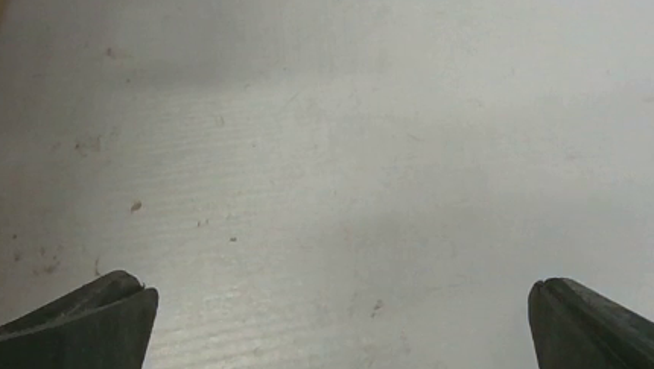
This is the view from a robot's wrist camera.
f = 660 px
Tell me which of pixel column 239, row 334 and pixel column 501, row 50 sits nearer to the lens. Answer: pixel column 239, row 334
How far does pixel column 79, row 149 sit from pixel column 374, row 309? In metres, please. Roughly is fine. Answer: ~0.14 m
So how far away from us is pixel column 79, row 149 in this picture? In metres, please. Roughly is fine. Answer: ~0.28 m
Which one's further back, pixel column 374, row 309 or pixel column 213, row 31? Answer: pixel column 213, row 31
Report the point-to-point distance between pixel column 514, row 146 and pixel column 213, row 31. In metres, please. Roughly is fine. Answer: ~0.14 m
